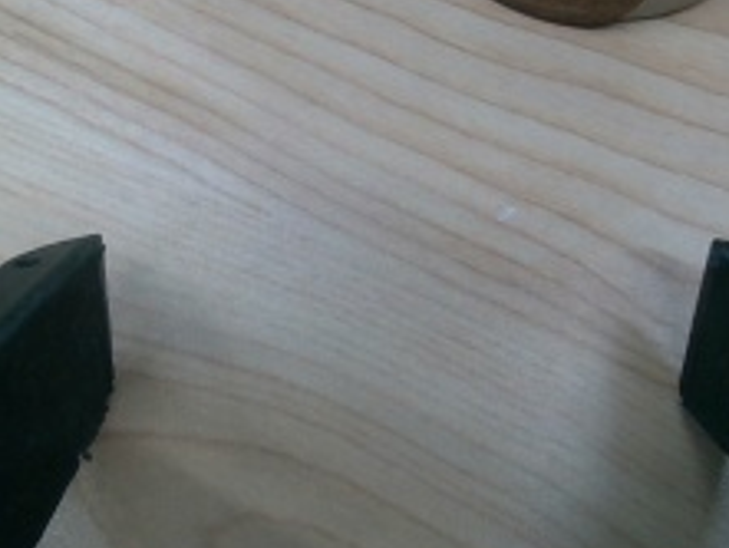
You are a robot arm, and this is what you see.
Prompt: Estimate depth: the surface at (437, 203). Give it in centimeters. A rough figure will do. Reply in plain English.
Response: Along the camera's viewing axis, the surface at (437, 203) is 12 centimeters out.

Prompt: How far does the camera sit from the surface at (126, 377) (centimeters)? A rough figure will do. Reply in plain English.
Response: The surface at (126, 377) sits 10 centimeters from the camera.

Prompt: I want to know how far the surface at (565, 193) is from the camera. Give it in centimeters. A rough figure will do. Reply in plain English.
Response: Along the camera's viewing axis, the surface at (565, 193) is 12 centimeters out.

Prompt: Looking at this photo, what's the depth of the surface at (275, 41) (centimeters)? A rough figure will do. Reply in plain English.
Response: Measured from the camera, the surface at (275, 41) is 13 centimeters away.

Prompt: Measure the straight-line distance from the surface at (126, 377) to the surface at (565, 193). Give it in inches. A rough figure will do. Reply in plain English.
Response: The distance separating the surface at (126, 377) and the surface at (565, 193) is roughly 3 inches.

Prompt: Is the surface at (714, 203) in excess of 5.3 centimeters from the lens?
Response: Yes

